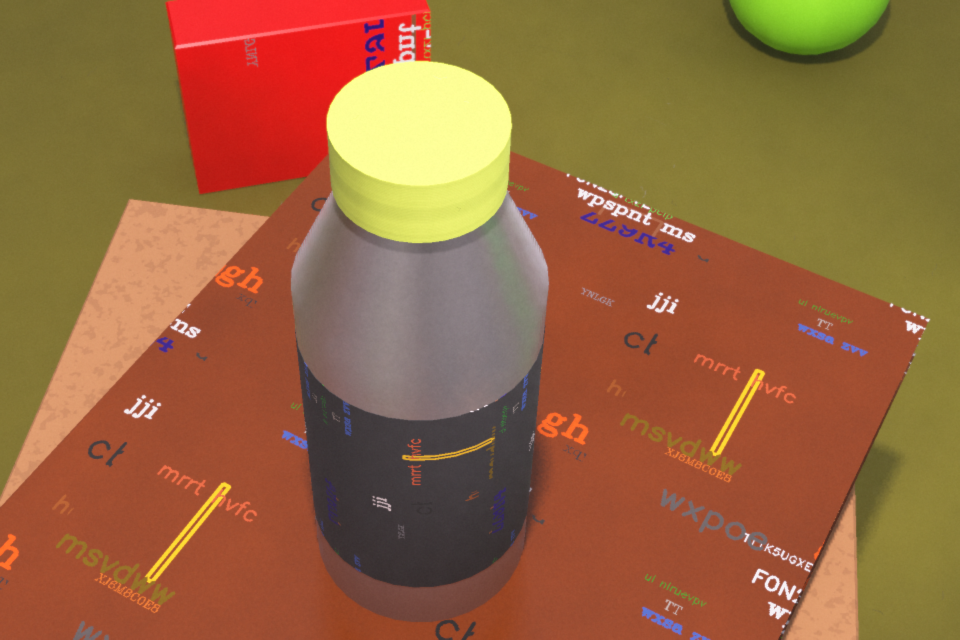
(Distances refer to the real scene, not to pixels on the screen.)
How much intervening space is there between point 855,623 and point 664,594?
0.049 meters

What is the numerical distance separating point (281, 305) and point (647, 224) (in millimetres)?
101

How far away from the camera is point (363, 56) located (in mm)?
521

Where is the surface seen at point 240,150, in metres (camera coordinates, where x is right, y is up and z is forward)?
(-0.089, 0.063, 0.539)

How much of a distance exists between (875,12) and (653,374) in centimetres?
28.5

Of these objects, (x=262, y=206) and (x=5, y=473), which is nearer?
(x=5, y=473)

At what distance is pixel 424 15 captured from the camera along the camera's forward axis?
514 mm

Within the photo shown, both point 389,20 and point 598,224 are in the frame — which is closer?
point 598,224

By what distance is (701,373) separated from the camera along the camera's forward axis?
0.363 meters

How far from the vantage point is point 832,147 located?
57.7cm

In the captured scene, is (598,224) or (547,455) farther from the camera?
(598,224)

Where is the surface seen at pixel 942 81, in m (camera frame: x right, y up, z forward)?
(0.192, 0.099, 0.605)

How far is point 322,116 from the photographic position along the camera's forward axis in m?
0.537

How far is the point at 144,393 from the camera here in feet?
1.161

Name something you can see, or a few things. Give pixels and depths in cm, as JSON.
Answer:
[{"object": "bottle", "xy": [420, 345], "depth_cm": 24.8}]

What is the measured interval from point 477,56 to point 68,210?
0.179 metres

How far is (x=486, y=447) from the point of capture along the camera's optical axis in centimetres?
27.3

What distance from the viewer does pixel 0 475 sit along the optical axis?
46.6 cm
